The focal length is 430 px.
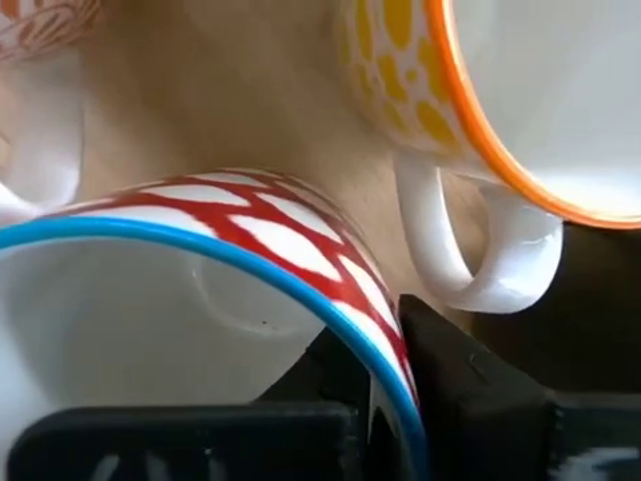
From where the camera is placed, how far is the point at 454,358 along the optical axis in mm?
71

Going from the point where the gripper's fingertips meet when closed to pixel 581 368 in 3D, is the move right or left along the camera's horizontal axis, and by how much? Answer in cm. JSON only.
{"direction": "right", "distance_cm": 6.2}

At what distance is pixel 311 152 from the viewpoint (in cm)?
16.4

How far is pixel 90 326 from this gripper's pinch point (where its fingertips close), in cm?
7.8

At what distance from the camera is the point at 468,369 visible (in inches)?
2.64

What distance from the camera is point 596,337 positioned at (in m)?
0.125

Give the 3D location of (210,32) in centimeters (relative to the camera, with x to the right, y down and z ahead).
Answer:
(-3.7, -7.0, 14.7)

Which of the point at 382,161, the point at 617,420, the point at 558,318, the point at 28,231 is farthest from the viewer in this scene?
the point at 382,161

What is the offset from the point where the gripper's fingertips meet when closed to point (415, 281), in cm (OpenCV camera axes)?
(2.5, -0.1, 7.9)

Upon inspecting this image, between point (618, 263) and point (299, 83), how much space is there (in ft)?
0.408

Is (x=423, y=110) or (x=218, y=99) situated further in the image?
(x=218, y=99)

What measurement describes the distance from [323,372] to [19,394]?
77mm

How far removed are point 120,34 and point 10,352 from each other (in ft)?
0.334

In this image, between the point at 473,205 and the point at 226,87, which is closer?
the point at 226,87

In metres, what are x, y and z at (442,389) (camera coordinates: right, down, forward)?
(0.018, 0.022, 0.064)

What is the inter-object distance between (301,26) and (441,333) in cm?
12.0

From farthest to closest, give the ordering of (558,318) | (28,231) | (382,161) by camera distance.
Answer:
(382,161)
(558,318)
(28,231)

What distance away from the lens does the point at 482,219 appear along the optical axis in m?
0.185

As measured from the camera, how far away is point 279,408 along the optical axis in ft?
0.117

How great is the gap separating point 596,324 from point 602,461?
111 mm

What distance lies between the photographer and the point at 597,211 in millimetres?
72

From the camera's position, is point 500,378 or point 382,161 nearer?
point 500,378

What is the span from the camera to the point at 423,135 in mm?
80

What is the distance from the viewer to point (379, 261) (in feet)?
0.596

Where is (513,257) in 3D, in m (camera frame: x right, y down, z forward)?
(0.039, 0.003, 0.086)

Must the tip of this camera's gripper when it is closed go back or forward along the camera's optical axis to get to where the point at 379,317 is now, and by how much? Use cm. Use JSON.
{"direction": "back", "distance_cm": 3.4}
